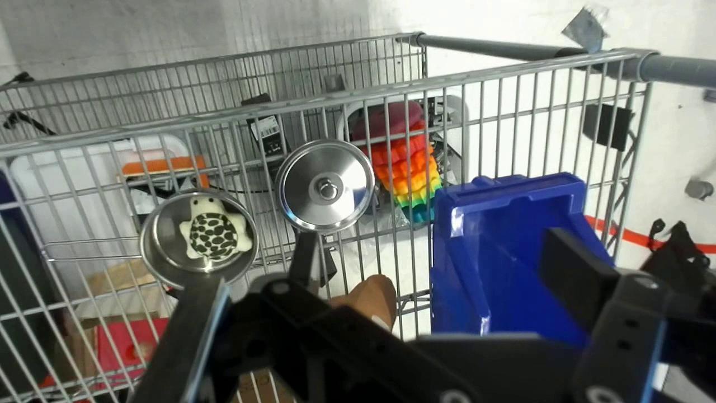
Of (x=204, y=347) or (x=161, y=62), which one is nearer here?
(x=204, y=347)

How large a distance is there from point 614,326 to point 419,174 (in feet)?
2.337

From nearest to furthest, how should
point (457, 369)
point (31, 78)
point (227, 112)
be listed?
point (457, 369) < point (227, 112) < point (31, 78)

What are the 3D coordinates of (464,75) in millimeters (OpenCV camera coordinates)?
(102, -122, 391)

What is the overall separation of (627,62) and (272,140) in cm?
64.0

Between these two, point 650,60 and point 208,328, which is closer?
point 208,328

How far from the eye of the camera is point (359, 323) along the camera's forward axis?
0.309 feet

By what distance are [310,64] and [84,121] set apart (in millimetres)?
524

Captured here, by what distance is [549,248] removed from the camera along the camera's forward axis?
156 millimetres

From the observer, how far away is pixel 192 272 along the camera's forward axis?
37.6 cm

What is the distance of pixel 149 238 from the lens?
36.6 centimetres

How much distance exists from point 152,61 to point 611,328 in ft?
3.358

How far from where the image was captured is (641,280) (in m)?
0.117

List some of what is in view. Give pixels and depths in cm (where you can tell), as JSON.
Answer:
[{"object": "toy turtle", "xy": [213, 232], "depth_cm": 36.1}, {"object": "lid", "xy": [324, 187], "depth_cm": 40.7}, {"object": "wire shelf", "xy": [531, 69]}, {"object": "blue bin", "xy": [498, 245]}, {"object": "pot", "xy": [162, 240], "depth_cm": 37.2}]

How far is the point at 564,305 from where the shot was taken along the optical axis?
0.479ft

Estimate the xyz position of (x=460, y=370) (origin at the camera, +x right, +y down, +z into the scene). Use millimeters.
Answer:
(22, 36, 87)

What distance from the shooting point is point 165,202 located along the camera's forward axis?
360 mm

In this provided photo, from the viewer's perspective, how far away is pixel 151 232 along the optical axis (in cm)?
36.8
